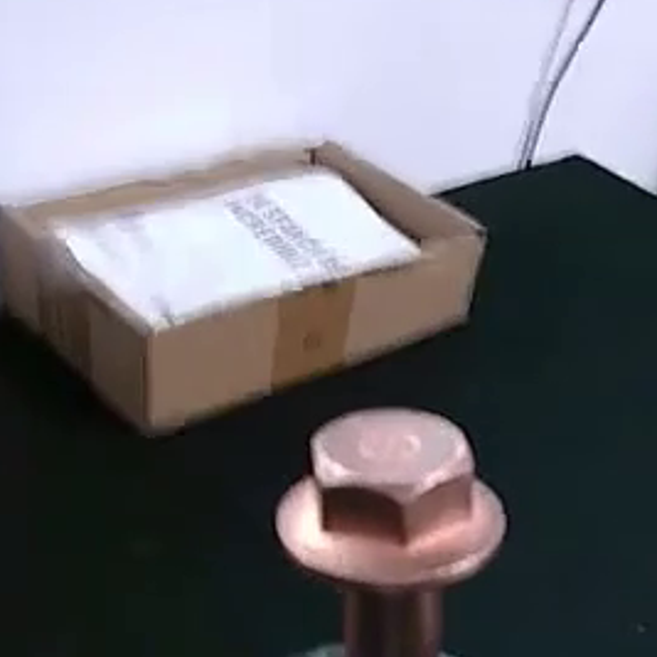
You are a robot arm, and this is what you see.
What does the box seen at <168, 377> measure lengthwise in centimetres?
20.0
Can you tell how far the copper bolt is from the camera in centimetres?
9.6
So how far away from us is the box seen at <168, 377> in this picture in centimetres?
41.5
